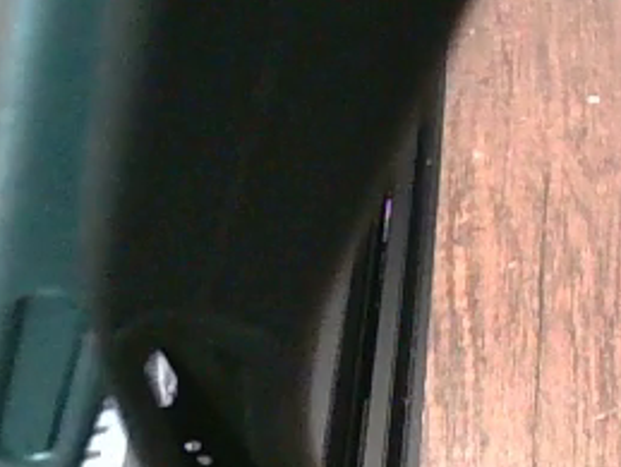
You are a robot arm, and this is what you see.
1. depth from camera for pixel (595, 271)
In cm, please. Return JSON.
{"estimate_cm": 34.4}
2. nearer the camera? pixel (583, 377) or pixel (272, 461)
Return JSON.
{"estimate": "pixel (272, 461)"}
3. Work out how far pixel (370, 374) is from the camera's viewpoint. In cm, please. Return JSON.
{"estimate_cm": 36.1}
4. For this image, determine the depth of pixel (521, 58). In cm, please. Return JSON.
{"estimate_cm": 42.9}
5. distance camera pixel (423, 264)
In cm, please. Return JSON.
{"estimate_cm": 38.2}
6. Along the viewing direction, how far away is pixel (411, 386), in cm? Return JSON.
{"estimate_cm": 35.0}
